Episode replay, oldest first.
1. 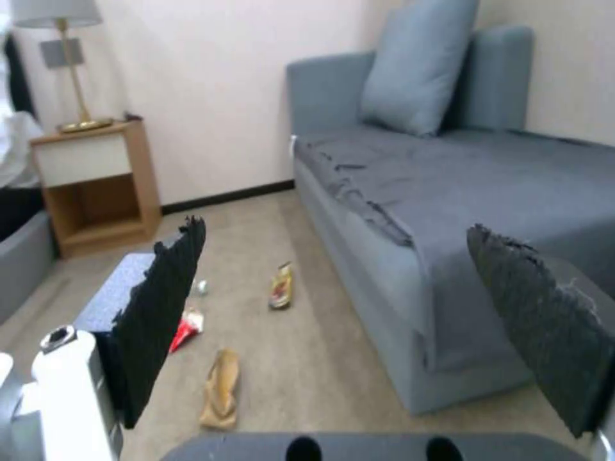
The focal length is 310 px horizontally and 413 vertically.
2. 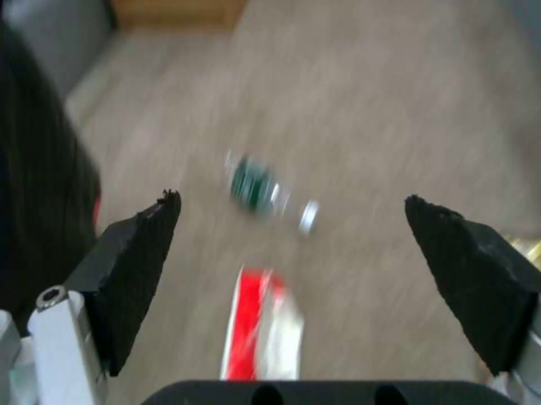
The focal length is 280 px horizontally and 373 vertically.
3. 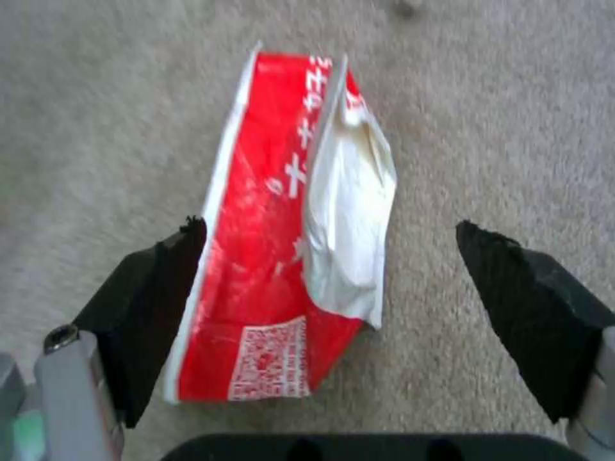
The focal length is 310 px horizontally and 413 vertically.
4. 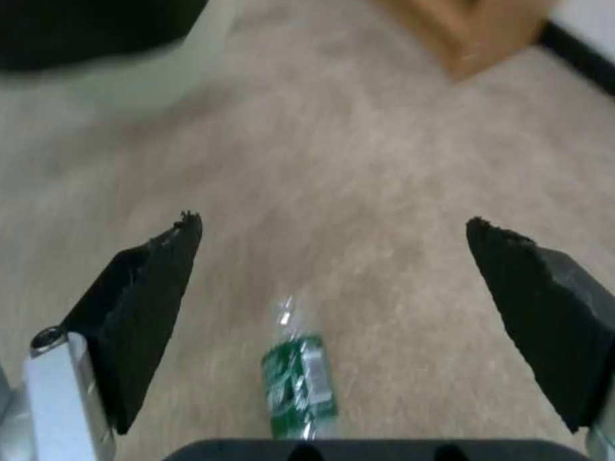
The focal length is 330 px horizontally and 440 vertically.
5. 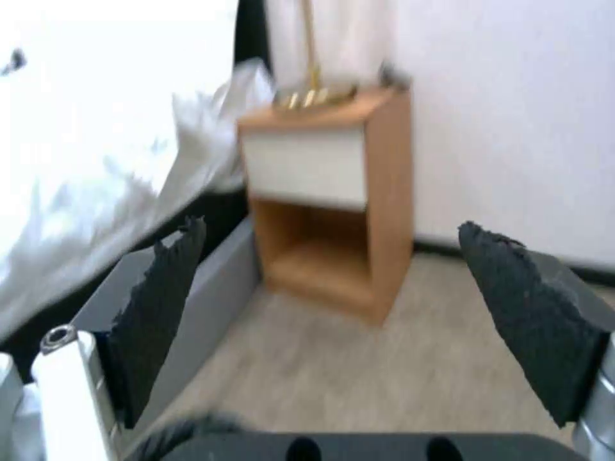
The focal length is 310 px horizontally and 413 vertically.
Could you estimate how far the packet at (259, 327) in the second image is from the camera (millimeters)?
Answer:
356
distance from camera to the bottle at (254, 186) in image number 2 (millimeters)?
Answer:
449
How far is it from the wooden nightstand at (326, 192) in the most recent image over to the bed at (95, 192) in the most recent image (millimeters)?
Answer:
482
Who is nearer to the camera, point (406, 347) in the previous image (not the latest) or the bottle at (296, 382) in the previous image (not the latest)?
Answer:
bottle at (296, 382) in the previous image (not the latest)
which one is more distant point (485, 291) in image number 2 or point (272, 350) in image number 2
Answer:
point (272, 350) in image number 2
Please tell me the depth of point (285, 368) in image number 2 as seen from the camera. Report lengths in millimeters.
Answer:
331
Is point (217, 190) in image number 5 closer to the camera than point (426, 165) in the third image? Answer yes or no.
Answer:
no
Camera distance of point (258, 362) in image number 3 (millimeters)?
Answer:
127
